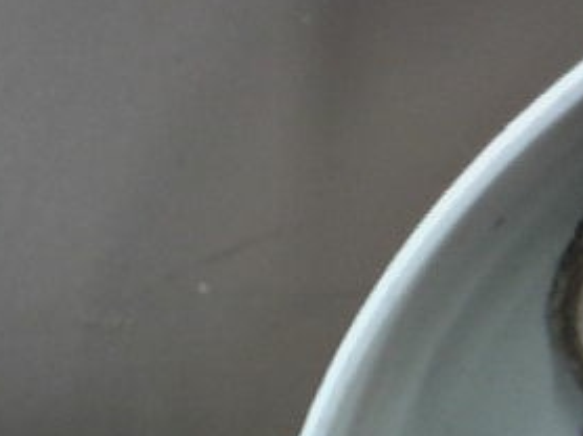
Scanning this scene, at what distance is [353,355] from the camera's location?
14.2cm

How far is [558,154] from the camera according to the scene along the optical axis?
140 millimetres

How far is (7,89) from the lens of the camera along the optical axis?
13.3 cm

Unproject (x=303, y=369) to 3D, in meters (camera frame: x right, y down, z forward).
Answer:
(0.002, 0.024, 0.150)

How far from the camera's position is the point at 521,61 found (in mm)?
148

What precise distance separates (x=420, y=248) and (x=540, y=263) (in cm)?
1.8

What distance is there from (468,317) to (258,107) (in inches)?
1.70

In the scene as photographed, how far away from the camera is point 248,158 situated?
142mm

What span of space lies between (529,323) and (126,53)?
0.070 meters

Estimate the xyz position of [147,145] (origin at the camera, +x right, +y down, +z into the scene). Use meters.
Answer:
(-0.021, -0.010, 0.138)

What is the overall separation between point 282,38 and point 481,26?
0.097 ft

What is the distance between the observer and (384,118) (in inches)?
5.71

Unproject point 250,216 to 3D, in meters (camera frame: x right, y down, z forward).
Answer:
(-0.006, 0.000, 0.144)

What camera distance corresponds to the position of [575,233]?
0.468 ft

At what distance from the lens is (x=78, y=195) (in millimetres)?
138

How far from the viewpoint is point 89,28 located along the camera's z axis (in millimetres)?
134

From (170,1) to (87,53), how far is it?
0.014 m

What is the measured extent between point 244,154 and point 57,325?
0.037m
